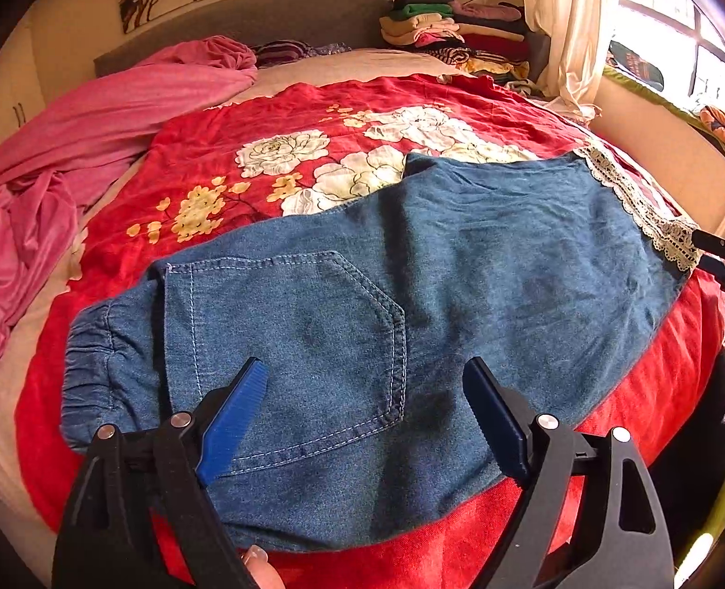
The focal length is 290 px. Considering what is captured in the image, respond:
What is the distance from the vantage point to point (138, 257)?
0.213 meters

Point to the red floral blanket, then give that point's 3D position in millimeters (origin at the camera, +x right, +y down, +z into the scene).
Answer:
(269, 125), at (-146, -266, 384)

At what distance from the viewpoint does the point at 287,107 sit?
1.442 ft

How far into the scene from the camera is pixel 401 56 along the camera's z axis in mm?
996

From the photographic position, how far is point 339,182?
24.4cm

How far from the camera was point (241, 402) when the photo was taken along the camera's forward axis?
0.089 metres

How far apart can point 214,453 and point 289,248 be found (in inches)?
4.77

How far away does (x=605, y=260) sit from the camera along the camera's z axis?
0.169 m

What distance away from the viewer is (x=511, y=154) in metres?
0.292

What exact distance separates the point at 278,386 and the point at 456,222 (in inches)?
5.92

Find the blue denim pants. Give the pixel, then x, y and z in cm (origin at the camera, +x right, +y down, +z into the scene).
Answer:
[410,280], at (2.6, -0.8, 15.6)

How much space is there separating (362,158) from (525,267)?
0.628 ft

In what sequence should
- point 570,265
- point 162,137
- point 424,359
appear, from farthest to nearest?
point 162,137 > point 570,265 > point 424,359

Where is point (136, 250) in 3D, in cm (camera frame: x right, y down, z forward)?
(-22.0, -4.2, 21.7)

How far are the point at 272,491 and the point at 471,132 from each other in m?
0.423

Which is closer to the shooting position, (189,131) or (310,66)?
(189,131)

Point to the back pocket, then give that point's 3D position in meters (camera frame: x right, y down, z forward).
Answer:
[298, 345], at (-0.031, 0.025, 0.136)

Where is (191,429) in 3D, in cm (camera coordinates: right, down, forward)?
(-4.9, 3.9, 6.6)

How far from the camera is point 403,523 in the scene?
0.092 m

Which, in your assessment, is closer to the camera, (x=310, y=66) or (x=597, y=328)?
(x=597, y=328)
